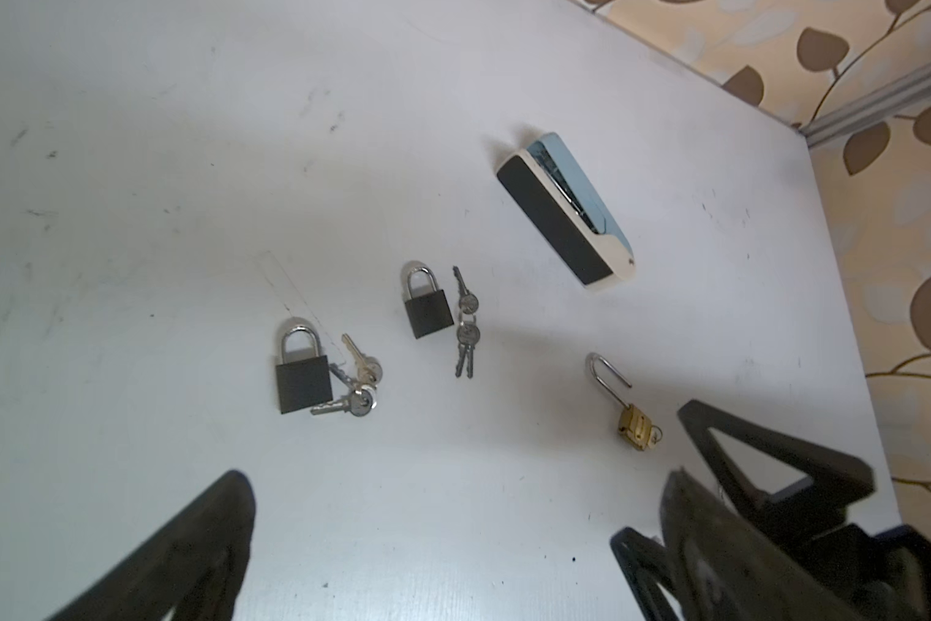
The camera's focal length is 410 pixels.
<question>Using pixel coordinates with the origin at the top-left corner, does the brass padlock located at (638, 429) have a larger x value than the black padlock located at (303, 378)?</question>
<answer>yes</answer>
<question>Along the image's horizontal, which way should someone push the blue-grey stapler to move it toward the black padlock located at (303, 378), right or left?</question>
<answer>left</answer>
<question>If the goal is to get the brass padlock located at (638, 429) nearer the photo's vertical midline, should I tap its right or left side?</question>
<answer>right</answer>
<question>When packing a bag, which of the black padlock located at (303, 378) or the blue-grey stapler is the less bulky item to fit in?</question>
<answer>the black padlock</answer>
